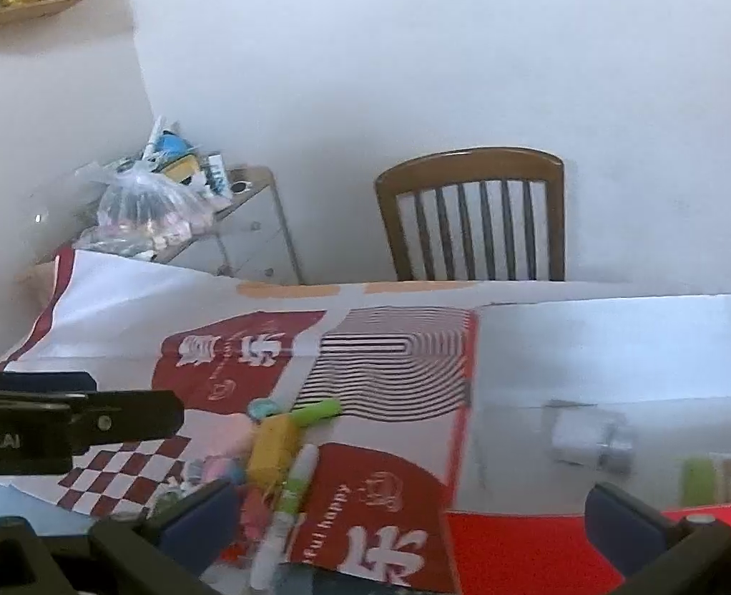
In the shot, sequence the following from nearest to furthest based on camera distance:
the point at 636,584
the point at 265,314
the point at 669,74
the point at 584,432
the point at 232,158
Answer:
the point at 636,584
the point at 584,432
the point at 265,314
the point at 669,74
the point at 232,158

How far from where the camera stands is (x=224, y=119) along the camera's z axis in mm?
1426

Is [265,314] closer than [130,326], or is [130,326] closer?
[265,314]

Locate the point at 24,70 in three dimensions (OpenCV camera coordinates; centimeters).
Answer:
(-83.5, -57.5, 102.0)

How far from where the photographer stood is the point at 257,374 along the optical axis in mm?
624

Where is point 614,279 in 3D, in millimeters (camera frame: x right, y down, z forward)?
(651, -60, 1300)

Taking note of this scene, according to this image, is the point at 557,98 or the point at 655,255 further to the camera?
the point at 655,255

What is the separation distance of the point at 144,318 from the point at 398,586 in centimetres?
66.9

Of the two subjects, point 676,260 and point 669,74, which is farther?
point 676,260

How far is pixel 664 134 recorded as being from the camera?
3.547ft

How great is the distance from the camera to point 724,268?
1177mm

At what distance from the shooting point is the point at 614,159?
3.790ft

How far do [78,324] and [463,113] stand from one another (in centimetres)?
96.7

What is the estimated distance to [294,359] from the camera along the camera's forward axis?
632 millimetres

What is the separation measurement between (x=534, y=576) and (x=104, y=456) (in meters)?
0.493

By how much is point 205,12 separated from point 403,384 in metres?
1.249

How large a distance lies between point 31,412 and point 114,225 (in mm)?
1053

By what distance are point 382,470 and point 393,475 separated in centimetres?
1.1

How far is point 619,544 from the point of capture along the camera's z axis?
0.309 ft

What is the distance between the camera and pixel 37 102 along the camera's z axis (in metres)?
1.071

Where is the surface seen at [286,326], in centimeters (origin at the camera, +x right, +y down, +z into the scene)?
(-10.5, 3.7, 70.4)

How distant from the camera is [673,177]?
112.1 cm

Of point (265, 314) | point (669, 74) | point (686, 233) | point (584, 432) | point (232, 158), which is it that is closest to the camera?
point (584, 432)
